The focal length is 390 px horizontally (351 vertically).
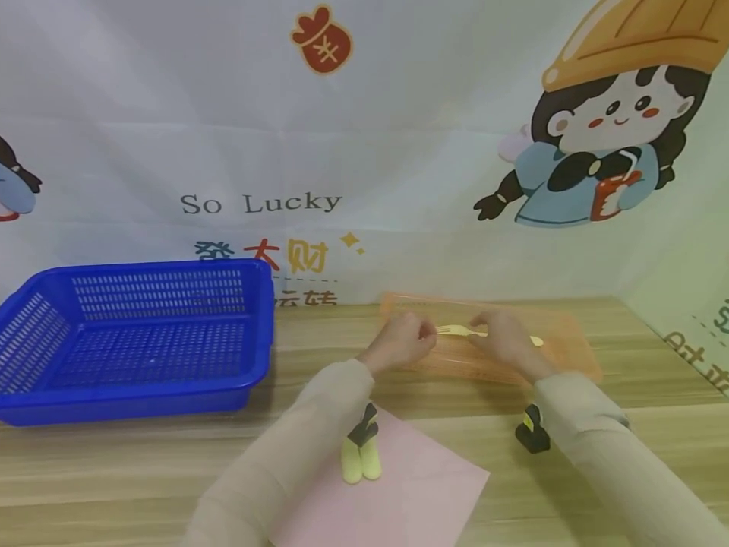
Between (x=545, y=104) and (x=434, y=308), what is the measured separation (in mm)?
318

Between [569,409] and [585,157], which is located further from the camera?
[585,157]

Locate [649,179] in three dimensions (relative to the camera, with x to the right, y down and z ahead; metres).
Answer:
(0.391, -0.145, 0.582)

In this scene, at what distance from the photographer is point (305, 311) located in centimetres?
66.5

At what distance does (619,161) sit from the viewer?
0.548 m

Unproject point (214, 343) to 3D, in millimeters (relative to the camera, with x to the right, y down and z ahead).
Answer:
(-226, 117, 574)

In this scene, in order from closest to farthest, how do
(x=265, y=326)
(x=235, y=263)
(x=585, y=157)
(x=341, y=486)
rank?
(x=341, y=486)
(x=265, y=326)
(x=585, y=157)
(x=235, y=263)

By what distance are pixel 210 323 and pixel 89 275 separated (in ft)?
0.647

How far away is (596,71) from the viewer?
17.42 inches

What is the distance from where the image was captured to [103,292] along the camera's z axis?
0.576 metres

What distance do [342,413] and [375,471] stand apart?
129 millimetres

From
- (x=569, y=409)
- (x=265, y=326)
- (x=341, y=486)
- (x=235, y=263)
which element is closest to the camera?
(x=569, y=409)

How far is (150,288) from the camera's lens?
1.943 ft

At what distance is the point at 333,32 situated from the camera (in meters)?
0.380

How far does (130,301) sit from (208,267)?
14.1cm

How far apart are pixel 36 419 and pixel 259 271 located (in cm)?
33.0

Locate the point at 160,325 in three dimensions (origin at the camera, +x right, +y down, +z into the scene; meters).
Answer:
(-0.324, 0.091, 0.595)

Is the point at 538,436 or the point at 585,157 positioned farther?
the point at 585,157

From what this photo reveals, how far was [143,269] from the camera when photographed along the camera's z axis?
0.577 m

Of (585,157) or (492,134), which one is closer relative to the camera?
(492,134)

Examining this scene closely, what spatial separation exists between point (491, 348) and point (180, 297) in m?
0.465

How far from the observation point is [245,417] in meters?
0.483

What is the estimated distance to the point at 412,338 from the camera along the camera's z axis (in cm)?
44.0
